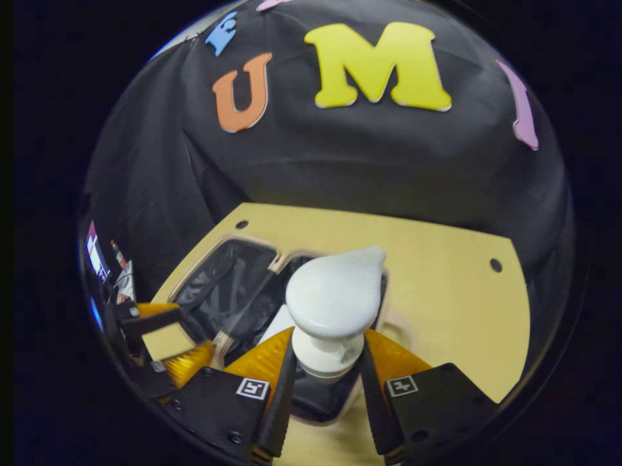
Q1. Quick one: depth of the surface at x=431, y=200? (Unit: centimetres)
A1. Roughly 54.9 centimetres

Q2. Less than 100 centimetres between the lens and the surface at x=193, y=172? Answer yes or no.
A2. Yes

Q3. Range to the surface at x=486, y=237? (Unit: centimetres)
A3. Roughly 43.2 centimetres

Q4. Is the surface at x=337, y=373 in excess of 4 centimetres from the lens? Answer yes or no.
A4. Yes

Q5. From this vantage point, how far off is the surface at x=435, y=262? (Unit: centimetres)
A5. Roughly 41.4 centimetres

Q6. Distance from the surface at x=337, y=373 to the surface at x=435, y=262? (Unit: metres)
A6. Roughly 0.411 metres

